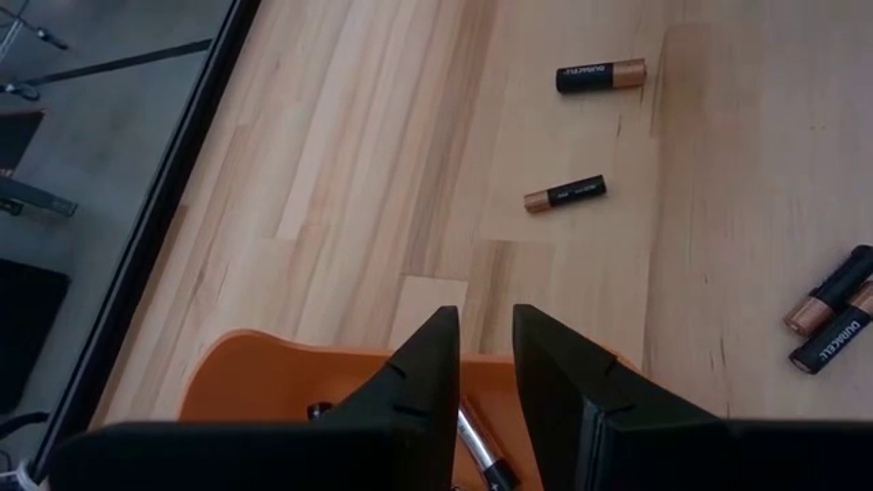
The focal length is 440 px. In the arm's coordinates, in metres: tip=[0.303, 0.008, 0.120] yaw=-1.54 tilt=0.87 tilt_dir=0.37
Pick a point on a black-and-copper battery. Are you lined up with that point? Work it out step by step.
Black-and-copper battery: pixel (828, 295)
Spot straight below the gripper: (554, 392)
Offset right in the image ≈ 0.114 m
Offset up in the image ≈ 0.030 m
Image right, in the arm's axes = (cos(yaw), sin(yaw)) = (cos(-1.54), sin(-1.54)) = (0.031, -1.000)
Image up, in the arm's axes = (-sin(yaw), cos(yaw)) = (1.000, 0.031)
Move = offset right · image right + offset up · image up = 0.114 · (0.031, -1.000) + 0.030 · (1.000, 0.031) = (0.034, -0.113) m
Goal = tip + move = (0.303, 0.008) + (0.034, -0.113) = (0.337, -0.105) m
Length of the move = √(0.034² + (-0.113)²) = 0.118 m
Lined up (within 0.02 m)? 0.118 ≥ 0.02, so no
